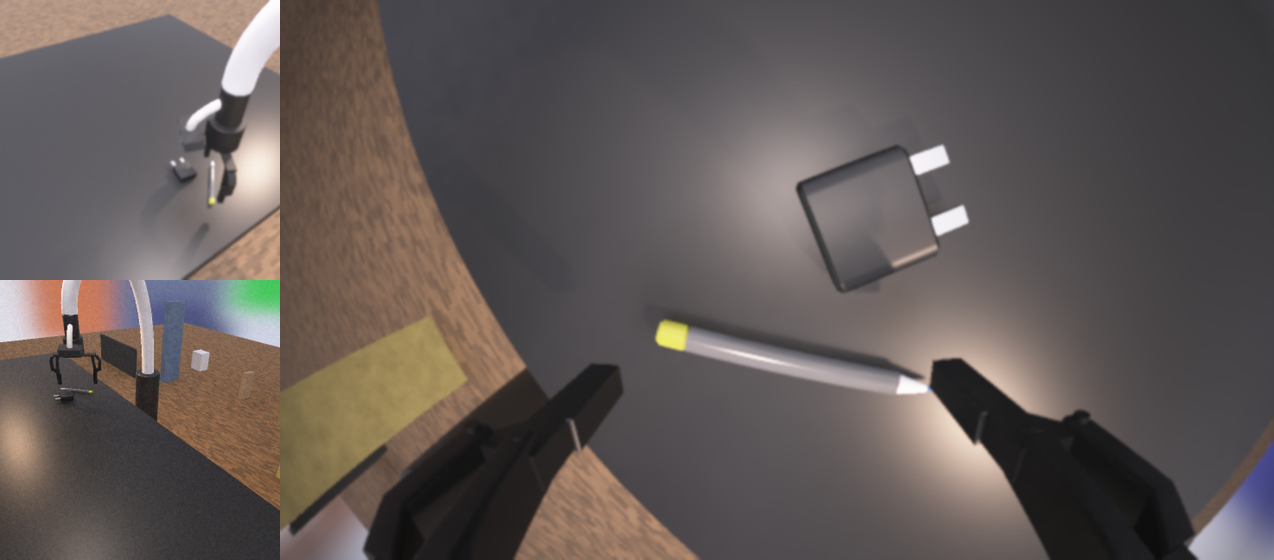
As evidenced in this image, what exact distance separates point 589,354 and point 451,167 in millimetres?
111

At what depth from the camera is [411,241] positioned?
3.294ft

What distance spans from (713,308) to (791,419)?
5.7cm

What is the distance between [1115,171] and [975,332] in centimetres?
10.6

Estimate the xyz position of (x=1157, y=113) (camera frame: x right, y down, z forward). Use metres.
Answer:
(0.199, -0.087, 0.122)

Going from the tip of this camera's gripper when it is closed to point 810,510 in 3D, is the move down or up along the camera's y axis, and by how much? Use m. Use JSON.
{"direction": "down", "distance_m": 0.082}

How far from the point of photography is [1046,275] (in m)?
0.143

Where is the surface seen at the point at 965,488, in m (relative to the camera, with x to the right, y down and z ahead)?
(0.098, 0.108, 0.168)

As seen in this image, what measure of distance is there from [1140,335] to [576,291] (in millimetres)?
283

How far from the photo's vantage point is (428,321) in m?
1.047

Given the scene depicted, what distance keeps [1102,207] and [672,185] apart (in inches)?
7.37

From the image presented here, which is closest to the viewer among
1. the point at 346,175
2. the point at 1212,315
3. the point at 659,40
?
the point at 659,40

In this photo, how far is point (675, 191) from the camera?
0.136 meters

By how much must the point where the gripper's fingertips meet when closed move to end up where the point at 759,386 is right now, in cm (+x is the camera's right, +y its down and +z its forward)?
(-0.7, 1.1, 3.5)

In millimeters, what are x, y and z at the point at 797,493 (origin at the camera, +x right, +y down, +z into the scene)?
(10, 101, 167)

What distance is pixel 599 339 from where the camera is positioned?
0.150m

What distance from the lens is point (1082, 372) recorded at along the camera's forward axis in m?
0.154

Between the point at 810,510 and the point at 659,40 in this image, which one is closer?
the point at 659,40

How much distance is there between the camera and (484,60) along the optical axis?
4.77 inches

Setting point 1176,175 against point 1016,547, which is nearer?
point 1176,175

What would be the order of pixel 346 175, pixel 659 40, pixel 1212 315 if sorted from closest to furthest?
pixel 659 40, pixel 1212 315, pixel 346 175

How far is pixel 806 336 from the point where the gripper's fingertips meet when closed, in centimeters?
3.3

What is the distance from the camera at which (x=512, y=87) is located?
0.411ft

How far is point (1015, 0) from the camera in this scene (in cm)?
11.5

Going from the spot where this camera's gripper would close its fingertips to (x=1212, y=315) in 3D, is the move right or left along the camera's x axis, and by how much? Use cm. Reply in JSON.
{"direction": "right", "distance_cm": 29.8}

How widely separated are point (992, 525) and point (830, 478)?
11.6cm

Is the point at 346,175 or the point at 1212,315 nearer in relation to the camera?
the point at 1212,315
